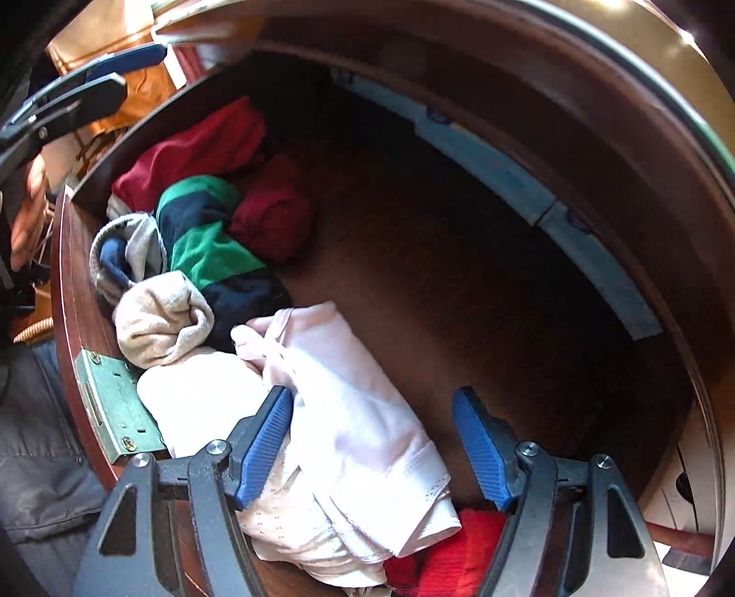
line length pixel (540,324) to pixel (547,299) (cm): 2
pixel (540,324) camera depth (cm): 16
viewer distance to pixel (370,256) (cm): 17
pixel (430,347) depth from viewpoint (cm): 15
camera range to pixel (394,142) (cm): 20
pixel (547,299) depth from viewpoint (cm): 16
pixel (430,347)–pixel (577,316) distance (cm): 11
